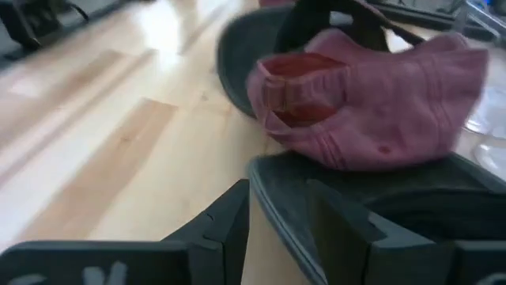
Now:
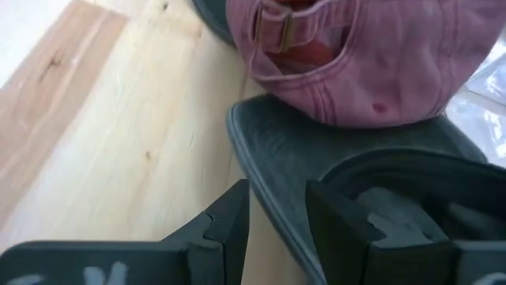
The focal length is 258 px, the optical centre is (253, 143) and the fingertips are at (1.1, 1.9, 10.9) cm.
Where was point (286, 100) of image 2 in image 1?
[298, 150]
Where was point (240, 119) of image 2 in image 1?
[258, 167]
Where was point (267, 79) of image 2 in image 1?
[279, 134]
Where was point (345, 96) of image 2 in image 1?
[350, 143]
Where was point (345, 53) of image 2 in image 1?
[343, 108]
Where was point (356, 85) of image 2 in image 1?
[359, 133]
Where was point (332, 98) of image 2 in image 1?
[336, 144]
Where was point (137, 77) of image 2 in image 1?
[182, 146]
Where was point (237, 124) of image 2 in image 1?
[255, 171]
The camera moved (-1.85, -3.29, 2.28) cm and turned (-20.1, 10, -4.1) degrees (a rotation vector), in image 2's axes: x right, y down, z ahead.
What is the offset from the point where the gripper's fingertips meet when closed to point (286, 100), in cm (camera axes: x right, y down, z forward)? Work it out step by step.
Same point in image 1: (298, 150)
Lens distortion: small
With the camera's turn undone = (298, 150) rotated by (20.1, -10, 4.1) degrees = (256, 59)
Shift in y = 59 − 100 = -41 px
Pixels from centre = 59 − 143 = -84 px
Depth = (focal length × move down − pixels from centre × move ahead) ÷ shift = (258 × (-3.29) − (-84) × 2.28) ÷ (-41) = (-848.82 − (-191.52)) ÷ (-41) = -657.3 ÷ (-41) = 16.0 cm
Right of the camera = (x − centre x) × depth ÷ focal length = (286 − 253) × 16.0 ÷ 258 = 2.0 cm
Down from the camera = (y − centre y) × depth ÷ focal length = (100 − 143) × 16.0 ÷ 258 = -2.7 cm
Offset = (right, down, depth) − fingertips = (2.0, -2.7, 16.0) − (1.1, 1.9, 10.9) = (0.9, -4.6, 5.1) cm
Would the fingertips close on that exact spot? no
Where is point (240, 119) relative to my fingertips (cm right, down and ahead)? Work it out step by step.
Same point in image 1: (258, 167)
Lens distortion: small
With the camera's turn undone = (258, 167) rotated by (20.1, -10, 4.1) degrees = (213, 73)
Shift in y = 73 − 119 = -46 px
Pixels from centre = 73 − 143 = -70 px
Depth = (focal length × move down − pixels from centre × move ahead) ÷ shift = (258 × (-3.29) − (-70) × 2.28) ÷ (-46) = (-848.82 − (-159.6)) ÷ (-46) = -689.22 ÷ (-46) = 15.0 cm
Right of the camera = (x − centre x) × depth ÷ focal length = (240 − 253) × 15.0 ÷ 258 = -0.8 cm
Down from the camera = (y − centre y) × depth ÷ focal length = (119 − 143) × 15.0 ÷ 258 = -1.4 cm
Offset = (right, down, depth) − fingertips = (-0.8, -1.4, 15.0) − (1.1, 1.9, 10.9) = (-1.9, -3.3, 4.1) cm
Would the fingertips close on that exact spot? no
